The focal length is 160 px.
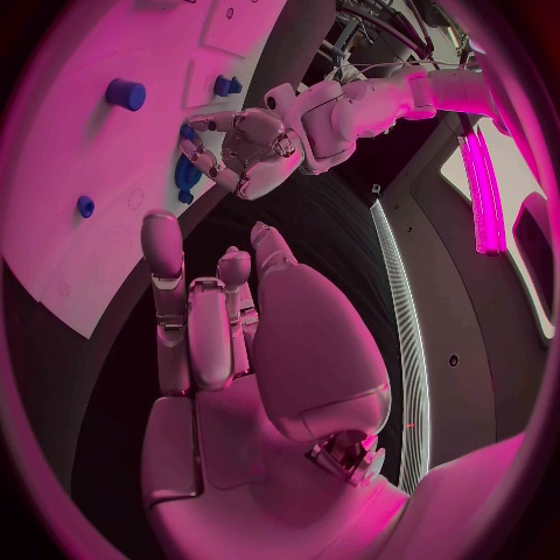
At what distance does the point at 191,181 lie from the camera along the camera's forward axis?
0.672ft

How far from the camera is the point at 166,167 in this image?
0.16 m

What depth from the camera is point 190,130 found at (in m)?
0.15

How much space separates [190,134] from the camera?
5.99 inches

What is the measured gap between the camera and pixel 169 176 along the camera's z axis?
171 mm
